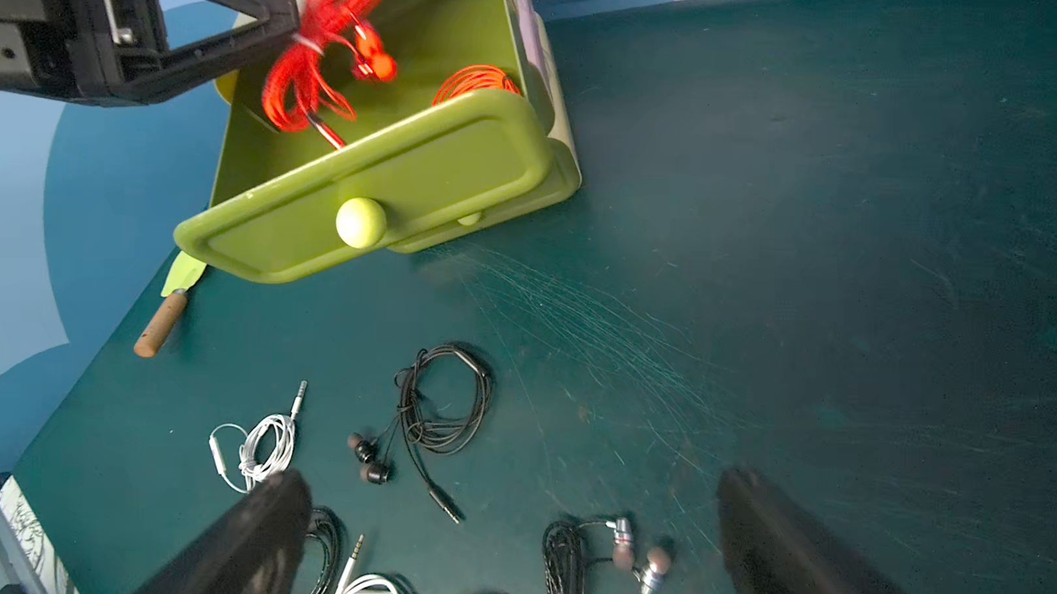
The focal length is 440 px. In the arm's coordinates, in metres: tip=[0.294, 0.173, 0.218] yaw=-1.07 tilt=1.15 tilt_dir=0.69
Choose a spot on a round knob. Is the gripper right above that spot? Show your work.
Round knob: pixel (360, 217)
Going straight down, the gripper lands at: (644, 573)
Offset right in the image: about -0.085 m
Offset up in the image: about 0.125 m
Image right, in the arm's axes = (cos(yaw), sin(yaw)) = (cos(-1.07), sin(-1.07)) = (0.480, -0.877)
Image up, in the arm's axes = (-sin(yaw), cos(yaw)) = (0.877, 0.480)
Move = offset right * image right + offset up * image up = -0.085 * (0.480, -0.877) + 0.125 * (0.877, 0.480) = (0.069, 0.135) m
New position = tip + move = (0.294, 0.173) + (0.069, 0.135) = (0.363, 0.308) m
Length of the move = sqrt(0.069^2 + 0.135^2) = 0.152 m
Lined up (within 0.02 m)? 0.152 >= 0.02, so no
